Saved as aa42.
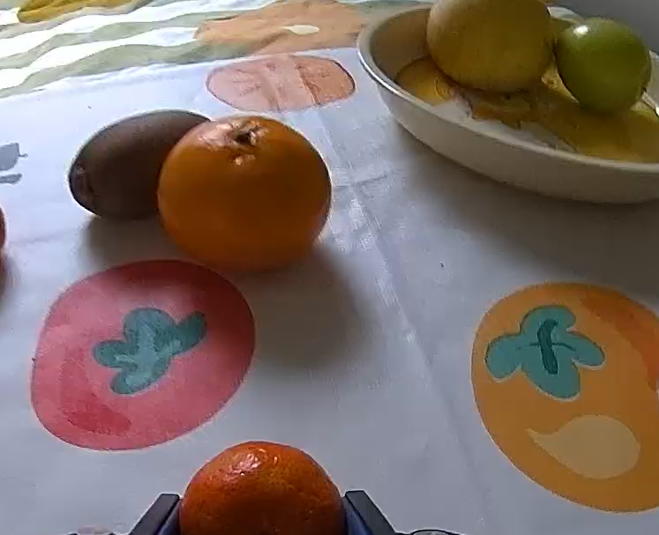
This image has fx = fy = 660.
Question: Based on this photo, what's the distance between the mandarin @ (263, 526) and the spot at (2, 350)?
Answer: About 0.135 metres, straight-line.

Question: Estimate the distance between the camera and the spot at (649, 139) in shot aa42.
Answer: Around 0.329 metres.

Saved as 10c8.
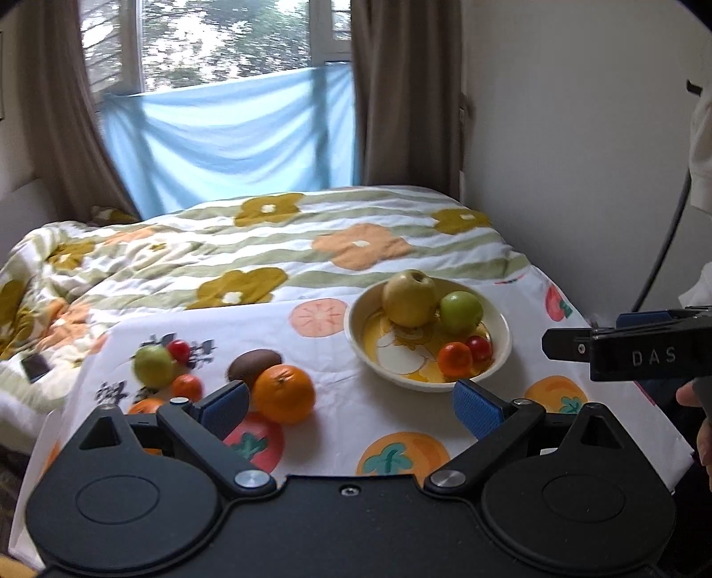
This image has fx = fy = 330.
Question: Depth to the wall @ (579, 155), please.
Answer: 0.733 metres.

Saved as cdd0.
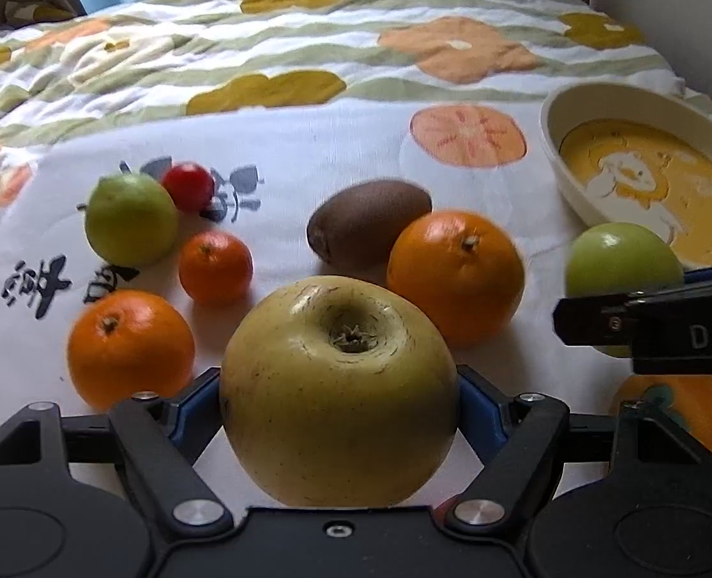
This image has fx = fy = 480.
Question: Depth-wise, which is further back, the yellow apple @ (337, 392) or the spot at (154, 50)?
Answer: The spot at (154, 50) is the farther one.

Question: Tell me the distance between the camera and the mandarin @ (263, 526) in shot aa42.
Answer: Close to 0.123 metres.

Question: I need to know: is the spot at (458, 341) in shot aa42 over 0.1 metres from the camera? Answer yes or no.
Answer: yes

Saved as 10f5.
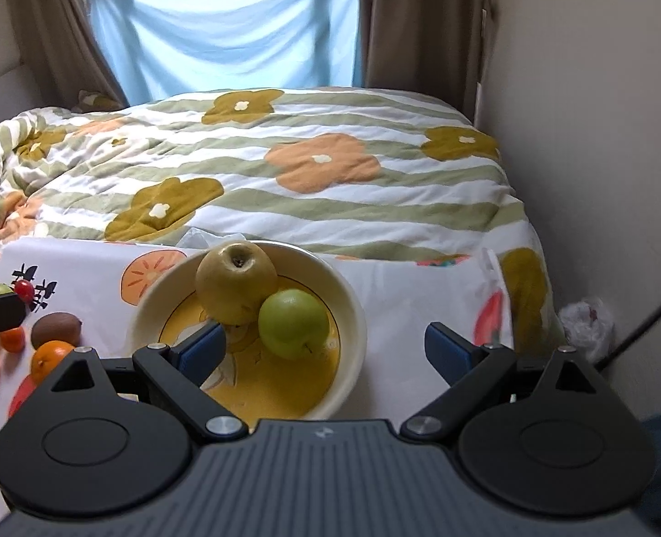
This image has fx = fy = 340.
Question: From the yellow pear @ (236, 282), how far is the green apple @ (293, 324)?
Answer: Looks like 0.057 metres.

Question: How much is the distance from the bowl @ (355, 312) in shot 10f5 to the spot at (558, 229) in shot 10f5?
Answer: Roughly 0.787 metres.

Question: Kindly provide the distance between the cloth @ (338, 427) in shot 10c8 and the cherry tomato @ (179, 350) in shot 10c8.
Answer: Around 0.218 metres.

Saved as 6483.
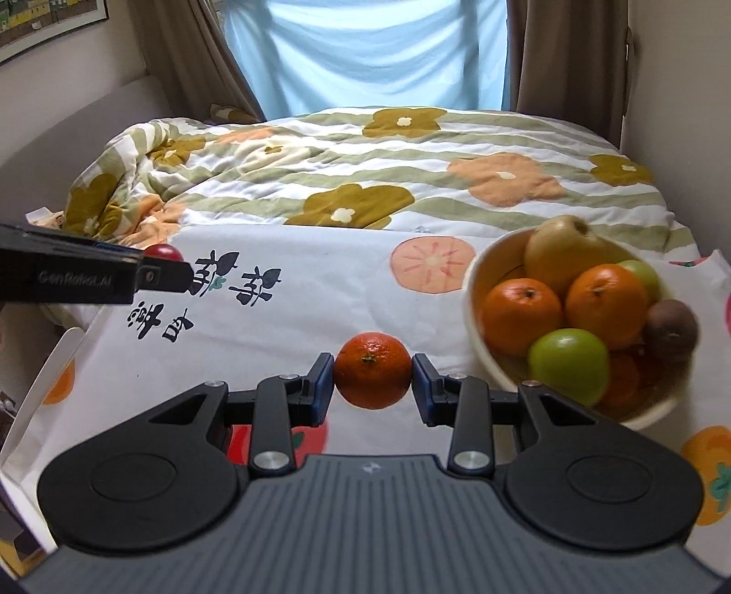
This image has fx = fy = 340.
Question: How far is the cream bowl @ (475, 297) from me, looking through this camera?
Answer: Close to 0.241 metres.

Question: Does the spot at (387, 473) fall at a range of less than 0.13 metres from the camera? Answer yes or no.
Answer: yes

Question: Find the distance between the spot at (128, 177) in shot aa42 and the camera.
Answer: Somewhere near 0.243 metres.

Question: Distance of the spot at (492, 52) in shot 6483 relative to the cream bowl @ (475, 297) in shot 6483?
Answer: They're about 1.449 metres apart.

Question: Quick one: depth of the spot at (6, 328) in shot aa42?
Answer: Close to 0.216 metres.

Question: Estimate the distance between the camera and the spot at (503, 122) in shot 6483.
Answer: Roughly 0.986 metres from the viewpoint.

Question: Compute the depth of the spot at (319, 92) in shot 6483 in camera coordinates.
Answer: That's 1.436 metres.

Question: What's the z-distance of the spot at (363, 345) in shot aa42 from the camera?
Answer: The camera is 0.216 metres from the spot at (363, 345) in shot aa42.

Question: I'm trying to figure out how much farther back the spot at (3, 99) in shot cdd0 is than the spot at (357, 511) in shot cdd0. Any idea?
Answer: The spot at (3, 99) in shot cdd0 is 0.684 metres farther back.

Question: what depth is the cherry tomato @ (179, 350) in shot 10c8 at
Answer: Around 0.371 metres.

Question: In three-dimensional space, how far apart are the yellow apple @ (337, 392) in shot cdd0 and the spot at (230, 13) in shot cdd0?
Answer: Best guess: 1.093 metres.

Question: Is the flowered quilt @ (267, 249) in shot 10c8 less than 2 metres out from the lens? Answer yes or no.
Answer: yes

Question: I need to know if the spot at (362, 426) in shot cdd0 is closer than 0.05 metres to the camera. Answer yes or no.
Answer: no

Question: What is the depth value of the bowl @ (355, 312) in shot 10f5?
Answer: Somewhere near 0.270 metres.

